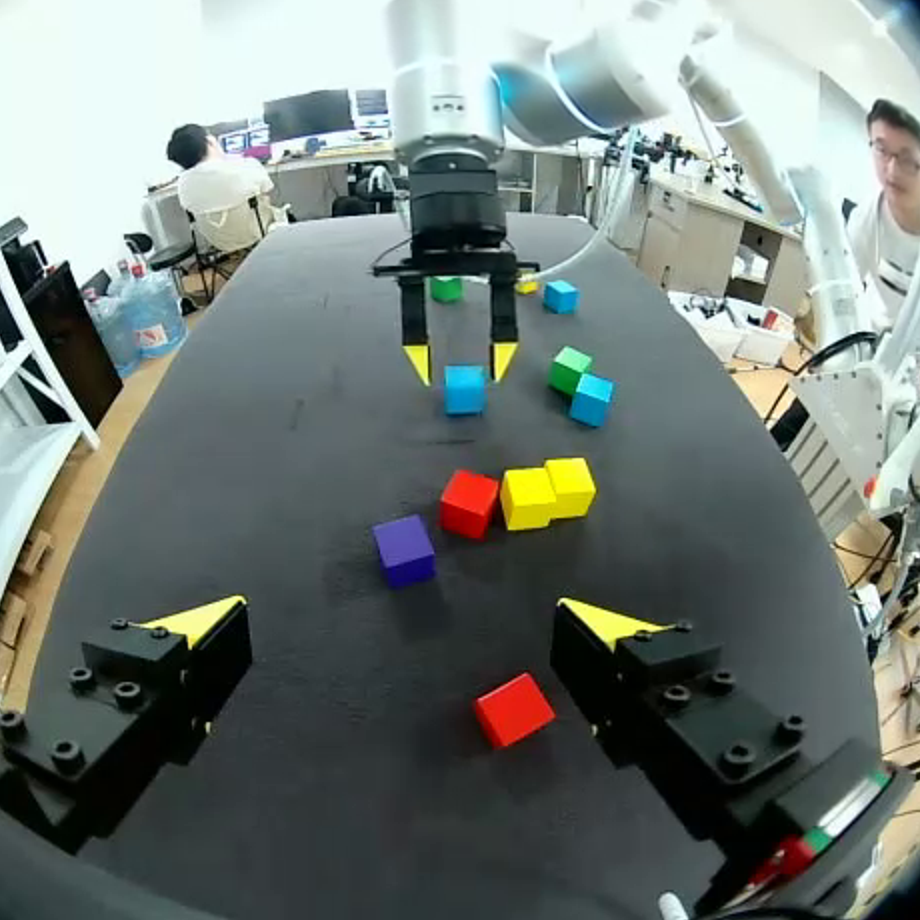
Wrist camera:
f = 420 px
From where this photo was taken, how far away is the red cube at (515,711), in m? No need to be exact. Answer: 0.18 m
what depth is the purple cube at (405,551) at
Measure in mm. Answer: 244 mm
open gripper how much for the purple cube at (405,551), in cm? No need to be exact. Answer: 3 cm
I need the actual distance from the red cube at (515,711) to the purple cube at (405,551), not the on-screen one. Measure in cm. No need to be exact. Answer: 11 cm
